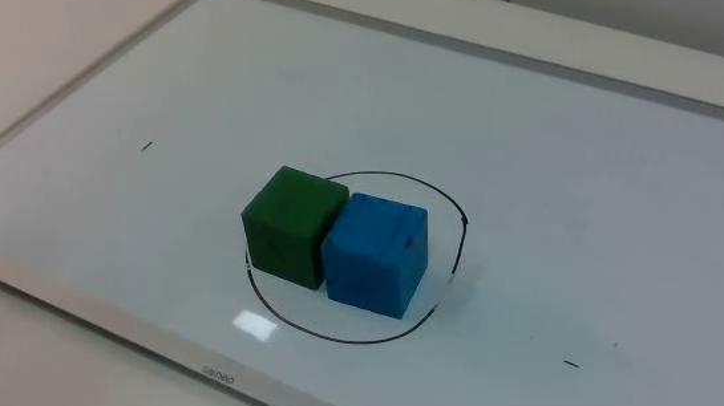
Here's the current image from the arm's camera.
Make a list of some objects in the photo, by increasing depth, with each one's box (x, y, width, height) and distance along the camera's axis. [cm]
blue cube: [321, 194, 108, 124], 46.9 cm
green cube: [242, 167, 107, 122], 49.0 cm

